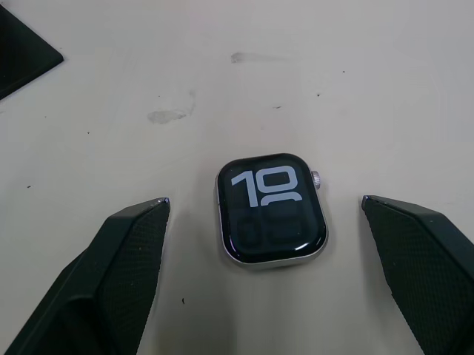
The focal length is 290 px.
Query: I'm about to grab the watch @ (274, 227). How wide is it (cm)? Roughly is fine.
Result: 4 centimeters
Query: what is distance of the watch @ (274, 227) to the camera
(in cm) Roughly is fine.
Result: 10 centimeters
